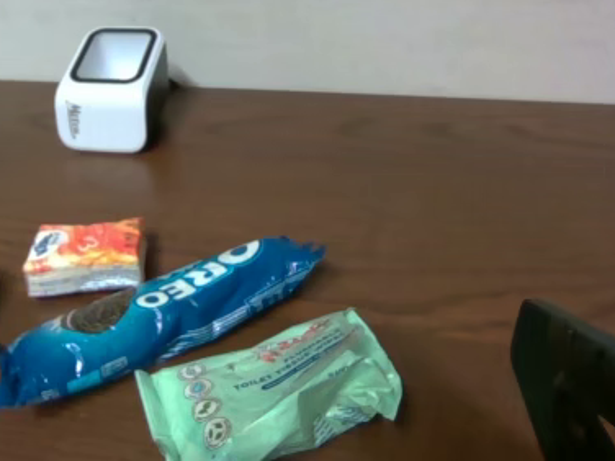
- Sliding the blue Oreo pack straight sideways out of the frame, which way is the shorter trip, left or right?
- left
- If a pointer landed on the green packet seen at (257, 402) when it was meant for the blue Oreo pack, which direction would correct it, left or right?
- left
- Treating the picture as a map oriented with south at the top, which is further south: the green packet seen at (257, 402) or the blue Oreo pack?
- the blue Oreo pack
